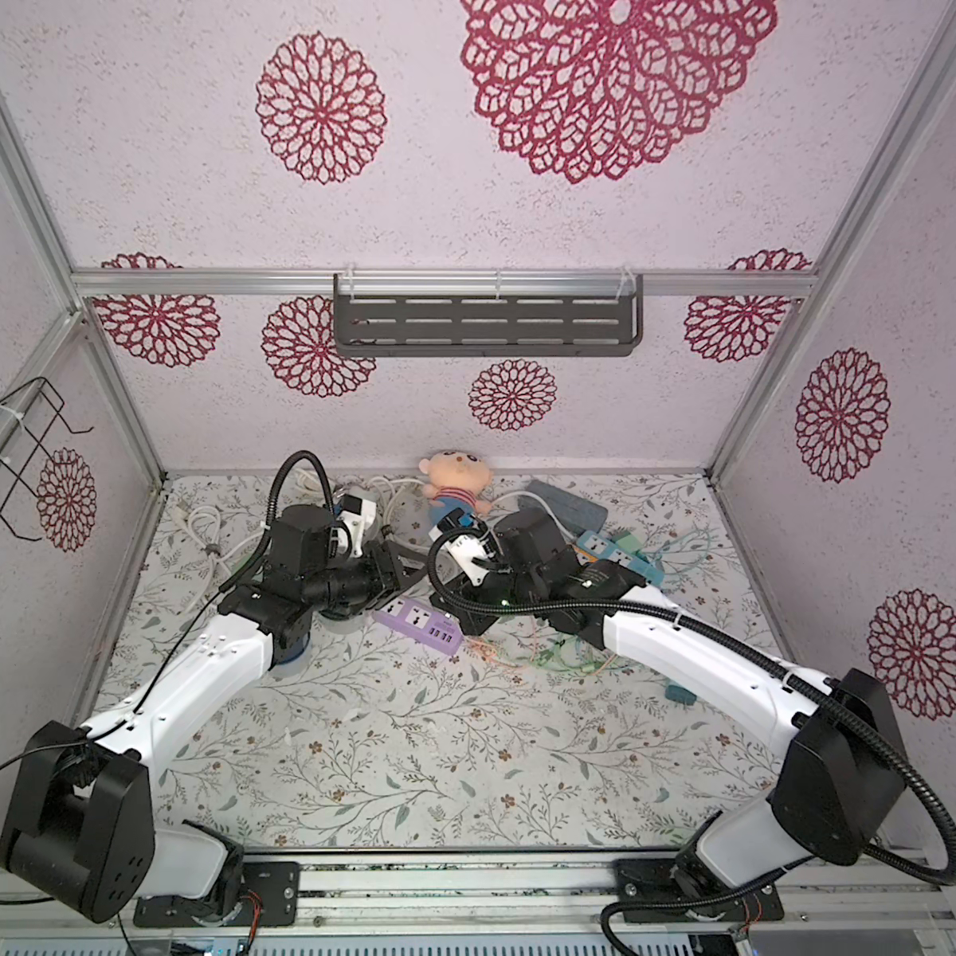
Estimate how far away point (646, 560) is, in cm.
108.5
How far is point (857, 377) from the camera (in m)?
0.903
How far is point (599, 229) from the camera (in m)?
0.905
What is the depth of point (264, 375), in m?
1.098
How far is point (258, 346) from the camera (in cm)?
105.6
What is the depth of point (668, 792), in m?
0.841
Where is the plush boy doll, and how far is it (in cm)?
(461, 475), 112.6 cm
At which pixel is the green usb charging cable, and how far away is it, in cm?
(546, 660), 96.5 cm
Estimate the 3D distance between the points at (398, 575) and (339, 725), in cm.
32.1
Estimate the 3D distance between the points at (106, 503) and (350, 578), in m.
0.646
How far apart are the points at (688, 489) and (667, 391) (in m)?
0.215
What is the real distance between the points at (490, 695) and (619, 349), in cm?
59.1
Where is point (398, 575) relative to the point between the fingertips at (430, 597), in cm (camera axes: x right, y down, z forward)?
-4.1, -3.7, -9.1
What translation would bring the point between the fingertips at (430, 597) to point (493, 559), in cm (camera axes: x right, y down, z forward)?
7.3, -5.6, -9.1
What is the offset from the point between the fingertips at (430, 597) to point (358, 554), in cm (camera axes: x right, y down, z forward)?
-9.1, -6.3, -7.8
